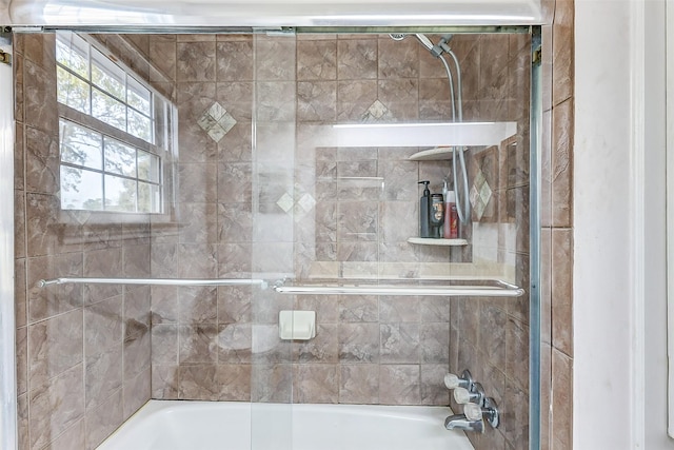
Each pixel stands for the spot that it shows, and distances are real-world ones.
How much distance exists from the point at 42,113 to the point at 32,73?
4.3 inches

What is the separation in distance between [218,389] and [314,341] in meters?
0.50

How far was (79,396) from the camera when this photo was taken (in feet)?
3.83

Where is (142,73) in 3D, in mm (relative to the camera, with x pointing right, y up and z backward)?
(-726, 566, -1308)

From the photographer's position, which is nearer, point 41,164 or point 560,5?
point 560,5

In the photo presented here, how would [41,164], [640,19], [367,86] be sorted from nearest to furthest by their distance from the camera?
1. [640,19]
2. [41,164]
3. [367,86]

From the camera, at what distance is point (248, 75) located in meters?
1.28

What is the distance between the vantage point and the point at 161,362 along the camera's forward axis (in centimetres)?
148

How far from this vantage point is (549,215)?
818mm

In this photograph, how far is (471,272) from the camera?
3.83 ft

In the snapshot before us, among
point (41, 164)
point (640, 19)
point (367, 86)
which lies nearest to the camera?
point (640, 19)

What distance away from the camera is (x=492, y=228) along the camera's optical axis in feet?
3.61

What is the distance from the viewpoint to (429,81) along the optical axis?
128 centimetres

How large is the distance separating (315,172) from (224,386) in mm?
986

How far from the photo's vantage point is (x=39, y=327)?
39.6 inches

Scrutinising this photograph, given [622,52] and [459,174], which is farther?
[459,174]

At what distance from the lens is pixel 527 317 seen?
90 cm

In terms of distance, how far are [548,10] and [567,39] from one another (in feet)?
0.33

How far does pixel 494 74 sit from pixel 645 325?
77 centimetres

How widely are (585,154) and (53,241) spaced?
1.44m

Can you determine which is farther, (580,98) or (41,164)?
(41,164)

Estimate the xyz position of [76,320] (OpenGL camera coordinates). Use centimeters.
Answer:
(-85, -31, -114)

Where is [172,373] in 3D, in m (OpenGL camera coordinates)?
(-0.70, -0.63, -1.49)
